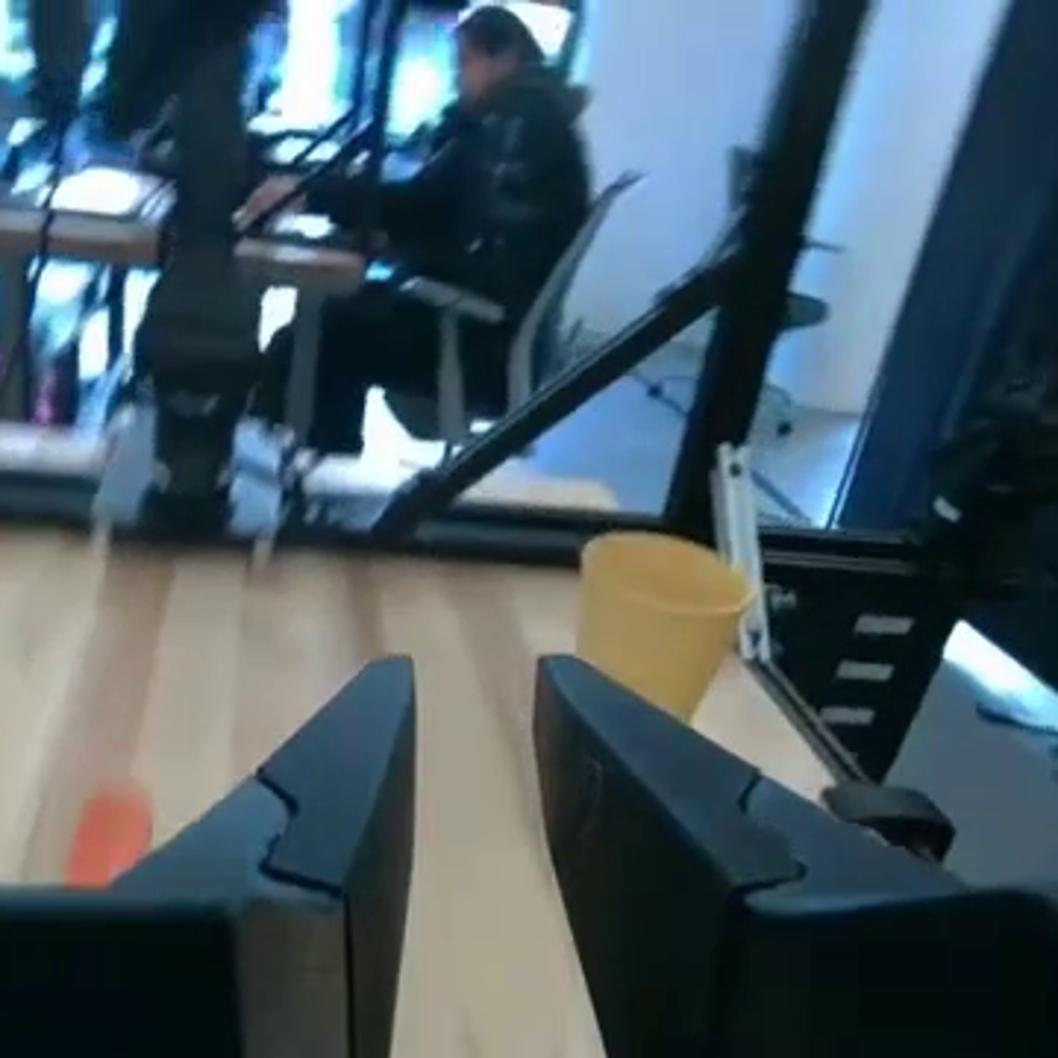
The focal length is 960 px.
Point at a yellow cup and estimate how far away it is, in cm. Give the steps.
Location: (677, 645)
Edge pixels: (582, 569), (727, 654)
Apparent size = sqrt((727 - 582)^2 + (654 - 569)^2) = 168 px
Physical size ≈ 7.7 cm
Depth = focal length * physical size / apparent size = 960 * 7.7 / 168 = 44.0 cm
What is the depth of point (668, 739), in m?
0.083
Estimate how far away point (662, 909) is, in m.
0.070
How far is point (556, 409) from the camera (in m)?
0.640
